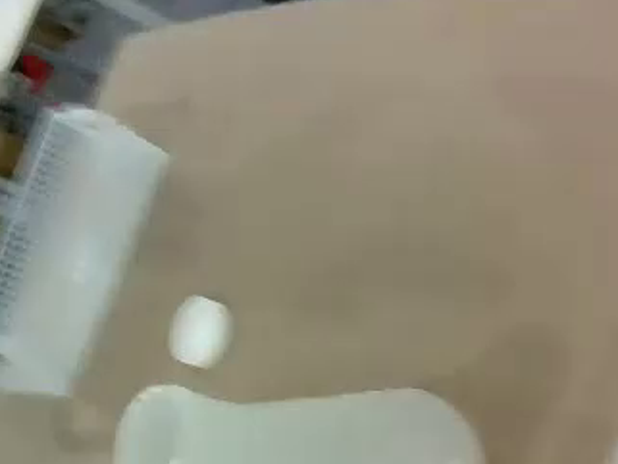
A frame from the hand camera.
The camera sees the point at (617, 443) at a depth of 11.2 inches.
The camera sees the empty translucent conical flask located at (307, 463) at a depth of 10.2 inches.
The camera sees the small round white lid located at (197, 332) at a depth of 20.4 inches.
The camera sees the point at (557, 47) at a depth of 15.2 inches.
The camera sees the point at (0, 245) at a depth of 29.7 inches.
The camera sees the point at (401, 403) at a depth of 13.0 inches.
